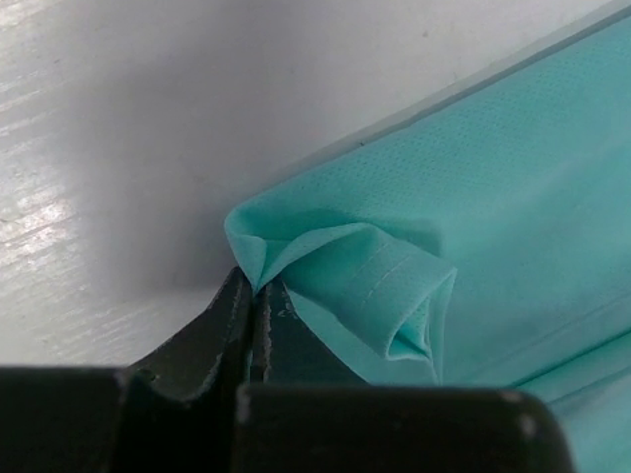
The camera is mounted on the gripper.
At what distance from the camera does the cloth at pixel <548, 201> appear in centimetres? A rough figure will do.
Around 17cm.
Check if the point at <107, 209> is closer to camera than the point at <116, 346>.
Yes.
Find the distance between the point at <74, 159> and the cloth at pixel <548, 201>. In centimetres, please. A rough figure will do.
Around 14cm.
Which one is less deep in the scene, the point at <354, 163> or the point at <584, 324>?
The point at <354, 163>.
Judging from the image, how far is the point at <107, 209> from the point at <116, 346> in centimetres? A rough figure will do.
Around 4cm.
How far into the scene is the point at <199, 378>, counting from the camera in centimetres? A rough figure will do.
Around 7cm.
